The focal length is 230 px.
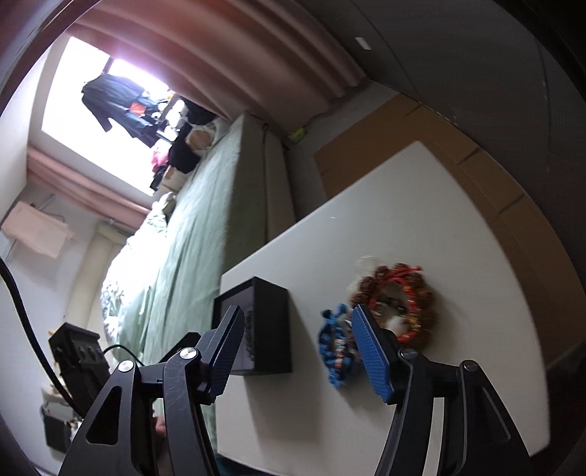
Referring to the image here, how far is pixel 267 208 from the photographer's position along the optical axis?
0.821 metres

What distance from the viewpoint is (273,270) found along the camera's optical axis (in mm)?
346

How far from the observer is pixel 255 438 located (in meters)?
0.224

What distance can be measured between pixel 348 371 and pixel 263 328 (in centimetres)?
10.7

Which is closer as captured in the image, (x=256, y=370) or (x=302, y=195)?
(x=256, y=370)

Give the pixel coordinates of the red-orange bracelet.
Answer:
(414, 304)

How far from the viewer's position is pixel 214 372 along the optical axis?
0.233ft

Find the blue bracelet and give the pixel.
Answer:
(335, 353)

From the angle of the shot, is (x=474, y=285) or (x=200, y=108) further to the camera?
(x=200, y=108)

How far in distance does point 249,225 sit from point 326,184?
0.550 metres

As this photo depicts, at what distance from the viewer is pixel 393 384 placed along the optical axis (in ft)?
0.206

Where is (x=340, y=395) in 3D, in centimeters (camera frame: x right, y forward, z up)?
(4.3, 18.9, -14.2)

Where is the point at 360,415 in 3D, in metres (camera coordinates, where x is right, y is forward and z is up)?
(0.059, 0.163, -0.152)

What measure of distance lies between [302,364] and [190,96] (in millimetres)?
1609

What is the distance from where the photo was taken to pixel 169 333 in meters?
0.583

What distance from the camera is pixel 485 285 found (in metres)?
0.135

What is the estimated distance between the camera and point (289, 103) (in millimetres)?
1278

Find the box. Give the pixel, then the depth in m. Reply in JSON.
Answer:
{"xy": [271, 325], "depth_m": 0.254}

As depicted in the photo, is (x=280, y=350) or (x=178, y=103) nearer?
(x=280, y=350)

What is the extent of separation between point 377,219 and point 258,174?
766 mm
